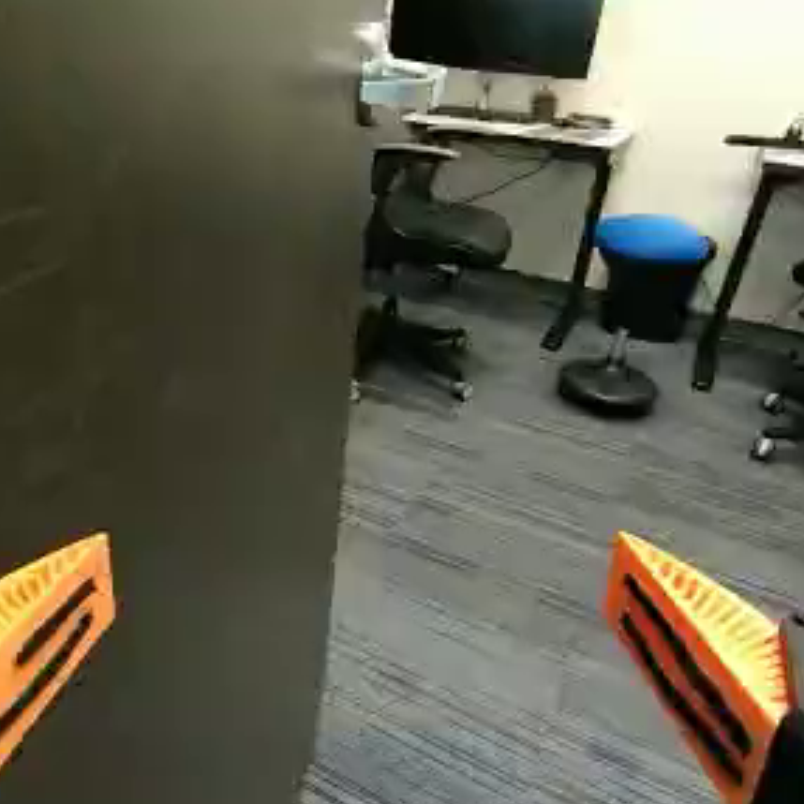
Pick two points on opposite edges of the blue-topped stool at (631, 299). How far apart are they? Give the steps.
Physical size ≈ 61.0 cm
Opposite edges: (588, 409), (664, 218)
Size in the image = √((664 − 588)² + (409 − 218)²) = 206 px
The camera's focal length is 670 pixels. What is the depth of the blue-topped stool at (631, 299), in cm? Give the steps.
Distance from the camera = focal length × physical size / size in the image = 670 × 61.0 / 206 = 198.4 cm
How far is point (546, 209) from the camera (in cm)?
296.7
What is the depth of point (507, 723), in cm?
116.8
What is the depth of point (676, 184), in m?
2.707
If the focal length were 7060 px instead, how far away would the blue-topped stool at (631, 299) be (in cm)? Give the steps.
Distance from the camera = focal length × physical size / size in the image = 7060 × 61.0 / 206 = 2090.6 cm
